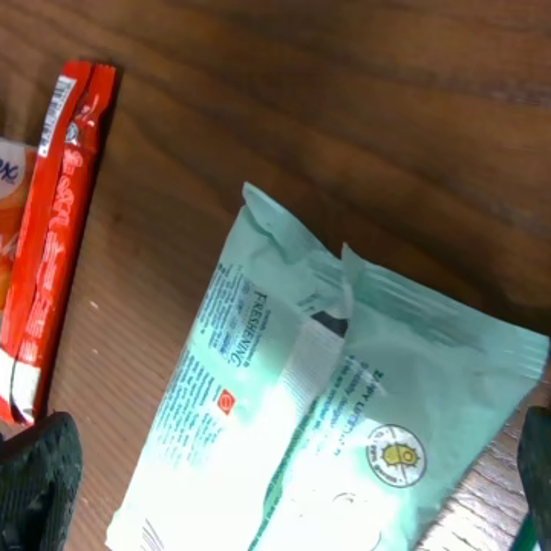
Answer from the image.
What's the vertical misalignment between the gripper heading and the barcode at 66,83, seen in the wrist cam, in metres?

0.058 m up.

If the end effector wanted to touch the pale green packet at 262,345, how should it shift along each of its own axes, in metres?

0.007 m to the left; 0.007 m up; 0.028 m forward.

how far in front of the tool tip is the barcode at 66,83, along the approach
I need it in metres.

~0.135 m.

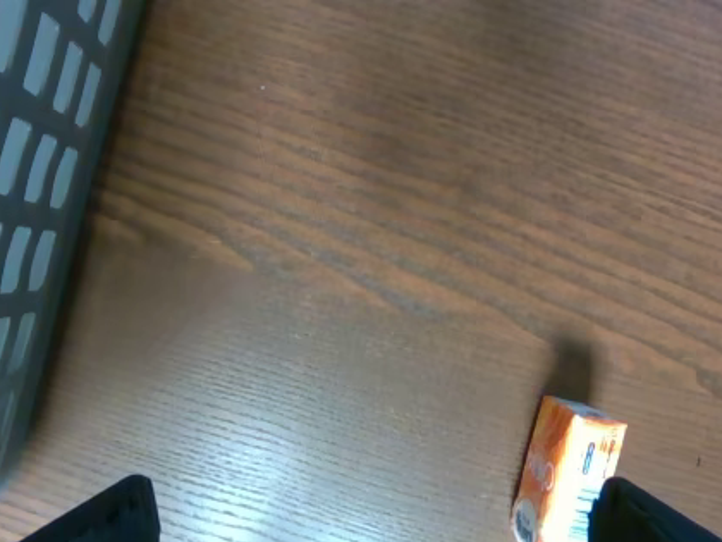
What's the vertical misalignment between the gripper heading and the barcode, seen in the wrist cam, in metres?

0.120 m down.

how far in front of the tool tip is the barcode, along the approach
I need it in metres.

~0.107 m.

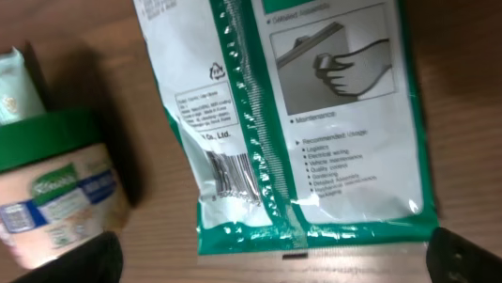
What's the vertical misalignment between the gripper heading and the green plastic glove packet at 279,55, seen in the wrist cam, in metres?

0.050 m up.

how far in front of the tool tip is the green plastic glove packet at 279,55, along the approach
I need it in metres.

~0.077 m.

